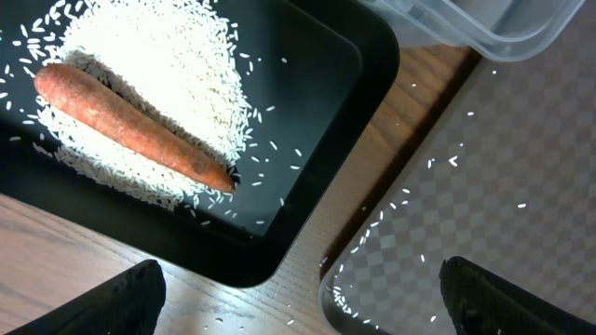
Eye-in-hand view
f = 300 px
Question: Horizontal alignment with the carrot located at (x=71, y=89) requires moving which way, left or right?
1. right 2. left
Answer: 2. left

Question: Gripper aimed at the black tray located at (x=326, y=88), within 0.02 m?
1. No 2. Yes
Answer: 1. No

Question: How far must you still advance to be level with the carrot located at (x=71, y=89)?
1. 0.099 m 2. 0.199 m
Answer: 1. 0.099 m

Question: Is the black tray located at (x=326, y=88) still farther away than 0.2 m along the line the tool tip is pointing?
1. No 2. Yes
Answer: 1. No

